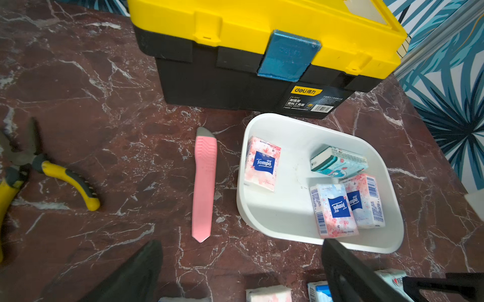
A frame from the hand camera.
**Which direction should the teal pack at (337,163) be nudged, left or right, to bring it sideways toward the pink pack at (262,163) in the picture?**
left

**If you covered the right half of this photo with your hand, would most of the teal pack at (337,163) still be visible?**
no

